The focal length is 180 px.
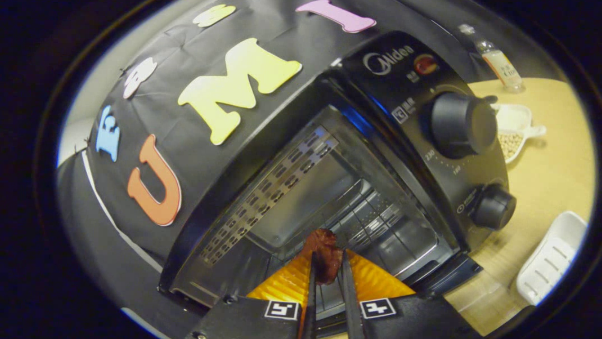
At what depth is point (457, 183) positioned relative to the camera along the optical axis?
63 millimetres

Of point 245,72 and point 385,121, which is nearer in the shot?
point 385,121

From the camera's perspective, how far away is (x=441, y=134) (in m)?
0.057

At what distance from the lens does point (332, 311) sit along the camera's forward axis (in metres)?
0.109

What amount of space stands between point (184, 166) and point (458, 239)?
2.003 ft

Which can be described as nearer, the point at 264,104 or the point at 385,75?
the point at 385,75

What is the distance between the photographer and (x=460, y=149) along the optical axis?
0.054 m

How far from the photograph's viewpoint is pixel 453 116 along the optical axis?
0.164 ft

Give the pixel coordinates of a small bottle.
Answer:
[498, 60]

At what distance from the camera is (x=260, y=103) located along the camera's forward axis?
448 millimetres

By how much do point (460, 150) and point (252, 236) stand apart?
0.332 m

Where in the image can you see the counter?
(548, 189)

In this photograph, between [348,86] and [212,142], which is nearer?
[348,86]

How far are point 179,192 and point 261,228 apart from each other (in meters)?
0.363

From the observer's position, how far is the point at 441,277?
78 mm

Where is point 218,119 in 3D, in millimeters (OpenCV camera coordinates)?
(-241, -165, 460)

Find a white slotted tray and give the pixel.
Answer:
(551, 257)

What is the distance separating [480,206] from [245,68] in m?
0.600

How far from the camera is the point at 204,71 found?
449mm

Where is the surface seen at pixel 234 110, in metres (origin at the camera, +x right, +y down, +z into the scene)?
(-0.188, -0.187, 0.455)
